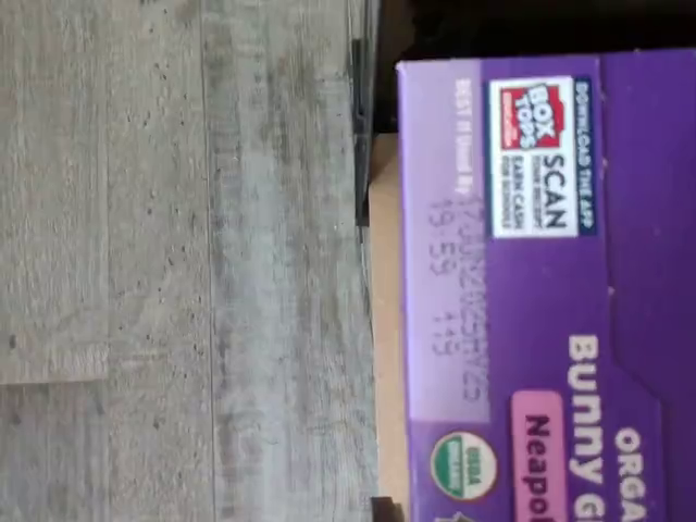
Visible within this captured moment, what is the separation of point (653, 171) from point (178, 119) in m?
0.33

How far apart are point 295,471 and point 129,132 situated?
0.708 feet

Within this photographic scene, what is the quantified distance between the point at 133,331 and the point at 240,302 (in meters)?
0.06

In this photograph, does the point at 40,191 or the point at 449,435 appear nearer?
the point at 449,435

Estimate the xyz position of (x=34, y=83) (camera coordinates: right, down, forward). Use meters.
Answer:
(-0.188, -0.110, 0.384)

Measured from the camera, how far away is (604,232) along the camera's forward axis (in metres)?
0.10

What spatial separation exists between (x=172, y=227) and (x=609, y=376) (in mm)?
318

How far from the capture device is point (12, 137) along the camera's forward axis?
38.1 cm

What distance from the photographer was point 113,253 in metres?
0.38

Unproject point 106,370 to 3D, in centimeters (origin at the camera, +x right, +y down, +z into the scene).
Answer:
(-14.0, 5.4, 36.8)

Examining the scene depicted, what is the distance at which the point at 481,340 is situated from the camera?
9.9 centimetres

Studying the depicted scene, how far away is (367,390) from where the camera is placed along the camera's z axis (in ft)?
1.21

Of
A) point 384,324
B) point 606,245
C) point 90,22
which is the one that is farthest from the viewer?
point 90,22

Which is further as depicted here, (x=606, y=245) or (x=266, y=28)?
(x=266, y=28)

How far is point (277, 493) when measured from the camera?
14.31 inches

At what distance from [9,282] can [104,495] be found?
131mm

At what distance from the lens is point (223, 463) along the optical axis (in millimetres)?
364

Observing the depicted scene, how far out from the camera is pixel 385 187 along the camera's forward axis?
30.8 cm

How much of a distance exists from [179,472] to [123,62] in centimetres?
23.7

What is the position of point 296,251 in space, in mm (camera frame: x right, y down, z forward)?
(-35, -12, 378)

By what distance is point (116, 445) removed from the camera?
36.4cm

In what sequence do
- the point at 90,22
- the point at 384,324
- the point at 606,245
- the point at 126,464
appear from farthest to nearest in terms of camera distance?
the point at 90,22
the point at 126,464
the point at 384,324
the point at 606,245
